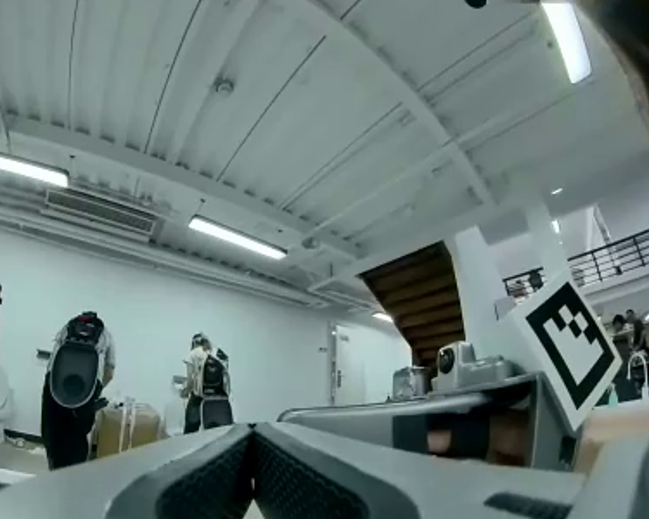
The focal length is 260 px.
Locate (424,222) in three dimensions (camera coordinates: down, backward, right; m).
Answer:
(-0.460, -3.293, 1.227)

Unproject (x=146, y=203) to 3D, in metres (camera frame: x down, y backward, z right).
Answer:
(-0.712, -2.518, -1.973)

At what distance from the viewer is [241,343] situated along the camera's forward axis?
3.812 metres

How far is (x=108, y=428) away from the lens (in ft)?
5.046

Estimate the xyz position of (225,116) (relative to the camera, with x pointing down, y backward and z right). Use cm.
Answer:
(-116.8, -189.0, -72.0)

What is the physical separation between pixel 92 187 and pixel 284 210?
7.205ft

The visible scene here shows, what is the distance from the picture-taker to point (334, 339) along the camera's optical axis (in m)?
5.135

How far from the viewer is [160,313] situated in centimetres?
305.7

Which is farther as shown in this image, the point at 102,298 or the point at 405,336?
the point at 405,336

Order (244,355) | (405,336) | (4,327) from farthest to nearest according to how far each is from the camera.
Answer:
(405,336) → (244,355) → (4,327)

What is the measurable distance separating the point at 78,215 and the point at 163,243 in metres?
1.333

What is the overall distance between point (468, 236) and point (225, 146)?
3.074 metres

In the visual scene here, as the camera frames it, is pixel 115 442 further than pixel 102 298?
No

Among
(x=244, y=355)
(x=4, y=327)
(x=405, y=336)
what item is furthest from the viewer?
(x=405, y=336)

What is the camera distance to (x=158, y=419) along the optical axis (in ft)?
6.367

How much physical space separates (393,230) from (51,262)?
450.1cm

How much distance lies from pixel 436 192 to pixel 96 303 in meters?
4.268

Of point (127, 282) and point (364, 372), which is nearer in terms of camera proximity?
point (127, 282)

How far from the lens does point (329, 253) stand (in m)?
3.882

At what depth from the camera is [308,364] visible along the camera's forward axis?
4.636 meters

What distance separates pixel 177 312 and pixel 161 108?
2.672 m

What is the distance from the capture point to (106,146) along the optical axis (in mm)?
1746

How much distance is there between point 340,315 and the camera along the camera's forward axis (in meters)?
5.695
